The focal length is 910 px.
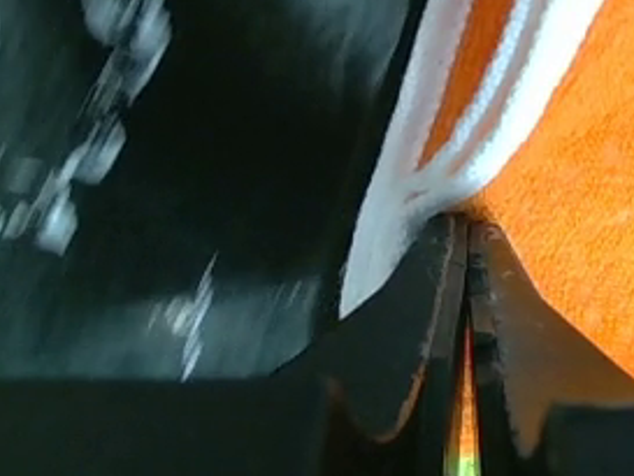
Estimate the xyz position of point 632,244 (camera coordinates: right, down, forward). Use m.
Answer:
(0.055, 0.002, 0.153)

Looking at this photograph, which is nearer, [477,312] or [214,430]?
[214,430]

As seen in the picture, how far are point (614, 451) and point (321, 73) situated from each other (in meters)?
0.108

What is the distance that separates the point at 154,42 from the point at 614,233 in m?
0.081

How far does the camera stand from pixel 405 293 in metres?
0.107

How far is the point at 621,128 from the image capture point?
0.142 meters

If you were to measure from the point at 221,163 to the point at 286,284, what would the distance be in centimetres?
2.4

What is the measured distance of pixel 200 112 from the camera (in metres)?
0.134

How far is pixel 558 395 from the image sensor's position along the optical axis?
0.078m

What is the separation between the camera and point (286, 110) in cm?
13.7

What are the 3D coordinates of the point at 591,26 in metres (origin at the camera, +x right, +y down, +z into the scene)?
(0.041, -0.032, 0.130)

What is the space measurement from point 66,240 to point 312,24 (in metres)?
0.047

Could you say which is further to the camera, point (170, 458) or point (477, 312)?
point (477, 312)

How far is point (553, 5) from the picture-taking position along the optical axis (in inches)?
4.38

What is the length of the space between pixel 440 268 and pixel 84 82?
0.054m

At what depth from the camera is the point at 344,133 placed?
14.1 cm

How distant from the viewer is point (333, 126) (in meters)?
0.140

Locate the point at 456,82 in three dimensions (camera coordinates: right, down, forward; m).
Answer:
(0.020, -0.022, 0.128)

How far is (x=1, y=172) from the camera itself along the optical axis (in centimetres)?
13.1

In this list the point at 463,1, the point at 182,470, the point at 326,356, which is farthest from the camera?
the point at 463,1

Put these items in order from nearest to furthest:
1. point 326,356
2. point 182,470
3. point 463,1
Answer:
point 182,470, point 326,356, point 463,1

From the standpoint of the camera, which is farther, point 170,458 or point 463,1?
point 463,1

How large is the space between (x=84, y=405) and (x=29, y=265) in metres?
0.106
